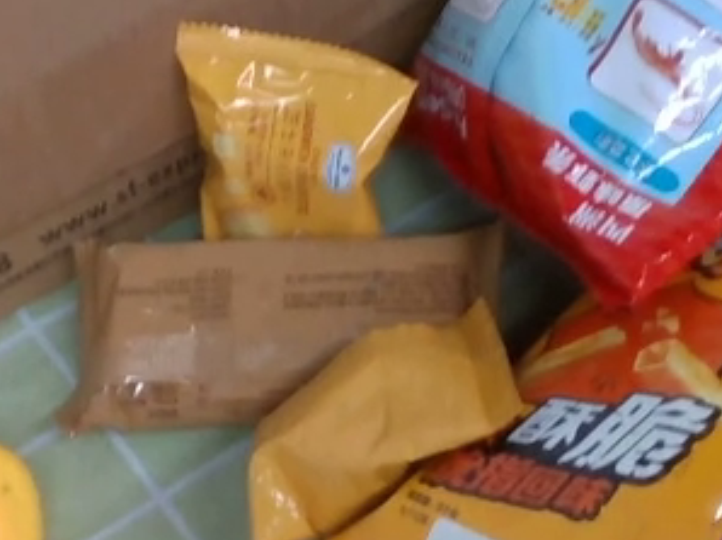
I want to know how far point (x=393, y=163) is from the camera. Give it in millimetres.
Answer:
501 millimetres.
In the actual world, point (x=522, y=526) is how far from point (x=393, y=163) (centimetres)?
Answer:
18.5 centimetres.
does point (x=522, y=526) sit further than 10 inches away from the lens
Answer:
Yes.
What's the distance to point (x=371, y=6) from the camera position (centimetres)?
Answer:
47.4 centimetres.
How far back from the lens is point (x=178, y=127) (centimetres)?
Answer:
45.7 centimetres.
